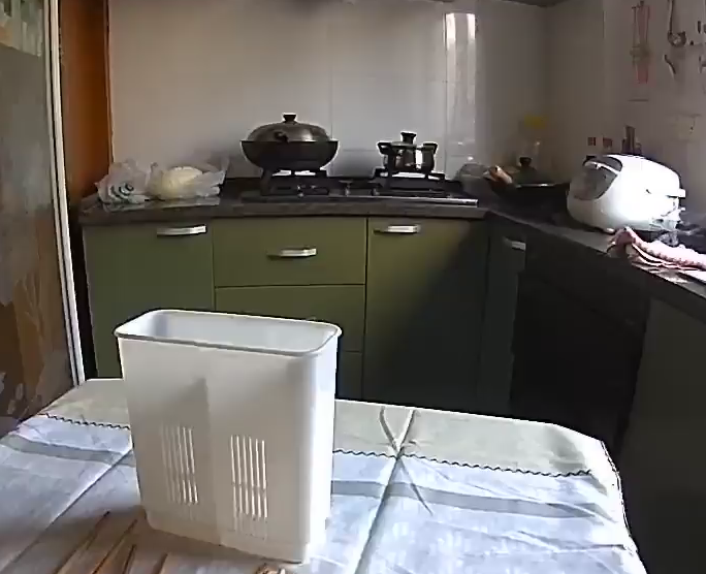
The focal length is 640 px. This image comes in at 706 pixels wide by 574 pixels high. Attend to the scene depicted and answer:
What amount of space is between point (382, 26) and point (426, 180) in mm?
690

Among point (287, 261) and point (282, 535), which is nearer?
point (282, 535)

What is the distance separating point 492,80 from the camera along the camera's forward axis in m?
2.516

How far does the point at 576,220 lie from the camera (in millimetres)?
1774

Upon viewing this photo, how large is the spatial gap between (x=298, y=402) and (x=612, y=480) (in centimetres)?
34.8

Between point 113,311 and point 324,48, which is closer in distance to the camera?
point 113,311

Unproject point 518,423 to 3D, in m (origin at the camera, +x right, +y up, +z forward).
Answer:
(0.182, -0.141, 0.663)

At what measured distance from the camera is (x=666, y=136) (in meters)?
1.891

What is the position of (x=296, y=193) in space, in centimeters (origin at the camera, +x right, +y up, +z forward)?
(-17.9, 31.2, 209.6)

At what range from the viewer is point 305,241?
6.496 ft

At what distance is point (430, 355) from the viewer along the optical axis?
84.51 inches

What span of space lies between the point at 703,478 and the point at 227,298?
147.0 centimetres

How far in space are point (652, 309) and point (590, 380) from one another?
0.300 m

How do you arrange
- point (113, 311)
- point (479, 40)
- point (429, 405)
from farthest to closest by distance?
point (479, 40)
point (429, 405)
point (113, 311)

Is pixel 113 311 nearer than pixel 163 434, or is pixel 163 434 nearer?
pixel 163 434

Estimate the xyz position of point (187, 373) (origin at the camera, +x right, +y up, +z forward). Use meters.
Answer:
(-0.107, -0.055, 0.399)

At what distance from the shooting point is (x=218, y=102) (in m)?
2.367

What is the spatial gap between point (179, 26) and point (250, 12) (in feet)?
0.905

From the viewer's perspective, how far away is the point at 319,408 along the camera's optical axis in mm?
396

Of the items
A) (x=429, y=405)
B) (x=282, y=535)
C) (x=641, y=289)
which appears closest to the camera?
(x=282, y=535)

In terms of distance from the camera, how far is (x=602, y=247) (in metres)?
1.410

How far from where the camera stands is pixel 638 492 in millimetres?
1181

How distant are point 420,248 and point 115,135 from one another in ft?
4.100
